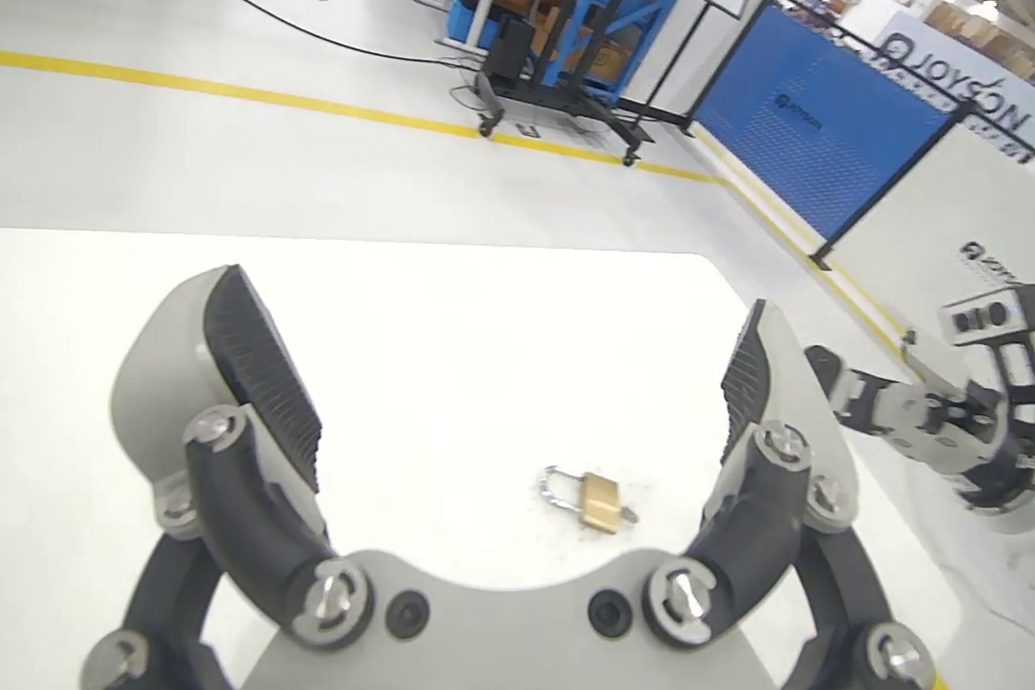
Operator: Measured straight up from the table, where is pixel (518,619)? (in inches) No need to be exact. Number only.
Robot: 12
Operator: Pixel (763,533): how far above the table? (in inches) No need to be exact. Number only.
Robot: 13
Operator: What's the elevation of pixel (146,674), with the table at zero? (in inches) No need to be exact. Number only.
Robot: 11
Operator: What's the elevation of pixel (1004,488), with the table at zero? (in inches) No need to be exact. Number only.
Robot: 9
